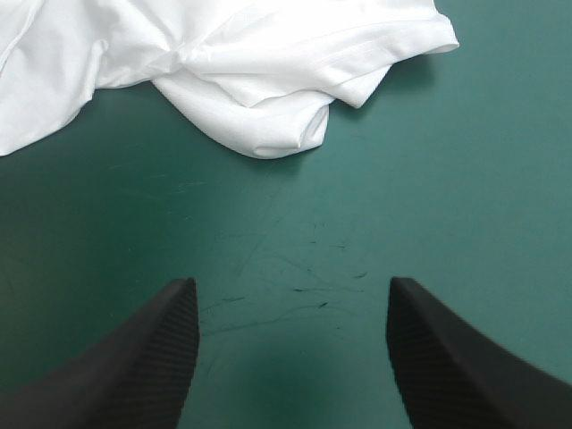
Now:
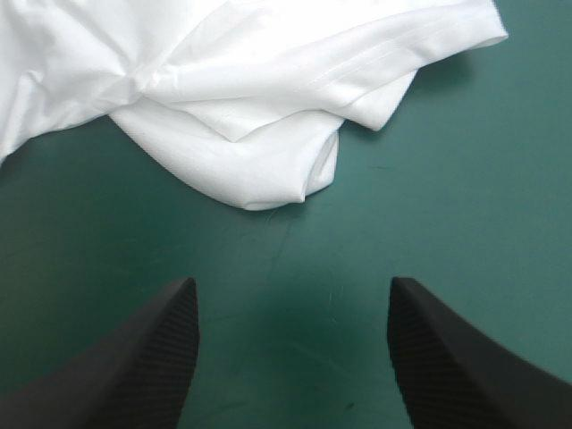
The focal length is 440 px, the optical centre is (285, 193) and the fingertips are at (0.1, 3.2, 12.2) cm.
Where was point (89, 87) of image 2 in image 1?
[141, 57]
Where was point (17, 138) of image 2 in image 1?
[92, 89]
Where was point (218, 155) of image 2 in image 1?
[235, 113]
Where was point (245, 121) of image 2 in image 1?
[258, 92]
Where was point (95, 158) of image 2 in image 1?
[138, 112]
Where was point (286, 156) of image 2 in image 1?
[288, 117]
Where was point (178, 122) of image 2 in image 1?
[207, 90]
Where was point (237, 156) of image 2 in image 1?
[250, 115]
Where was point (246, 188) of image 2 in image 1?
[257, 135]
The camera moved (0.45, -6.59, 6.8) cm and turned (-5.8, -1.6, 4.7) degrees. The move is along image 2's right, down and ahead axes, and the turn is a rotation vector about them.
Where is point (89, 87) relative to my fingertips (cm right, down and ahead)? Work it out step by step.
Match in image 1: (141, 57)
Lens distortion: small
With the camera's turn undone = (141, 57) rotated by (5.8, 1.6, -4.7) degrees = (137, 20)
Parallax in y = 20 - 87 = -67 px
Pixels from centre = 20 - 193 = -173 px
Depth = (focal length · move down - pixels from centre · move ahead) / parallax = (440 · (-6.59) - (-173) · 6.8) / (-67) = (-2899.6 - (-1176.4)) / (-67) = -1723.2 / (-67) = 25.7 cm
Right of the camera ≈ -11.3 cm
Down from the camera ≈ -6.1 cm
Offset = (right, down, depth) - fingertips = (-11.3, -6.1, 25.7) - (0.1, 3.2, 12.2) = (-11.4, -9.3, 13.5) cm
If I closed now, would that point be between the fingertips? no
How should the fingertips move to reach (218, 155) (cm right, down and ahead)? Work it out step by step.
Match in image 1: (235, 113)
Lens distortion: small
With the camera's turn undone = (235, 113) rotated by (5.8, 1.6, -4.7) degrees = (238, 70)
Parallax in y = 70 - 155 = -85 px
Pixels from centre = 70 - 193 = -123 px
Depth = (focal length · move down - pixels from centre · move ahead) / parallax = (440 · (-6.59) - (-123) · 6.8) / (-85) = (-2899.6 - (-836.4)) / (-85) = -2063.2 / (-85) = 24.3 cm
Right of the camera = (x - centre x) · depth / focal length = (218 - 285) · 24.3 / 440 = -3.7 cm
Down from the camera = (y - centre y) · depth / focal length = (155 - 193) · 24.3 / 440 = -2.1 cm
Offset = (right, down, depth) - fingertips = (-3.7, -2.1, 24.3) - (0.1, 3.2, 12.2) = (-3.8, -5.3, 12.1) cm
If I closed now, would that point be between the fingertips? no
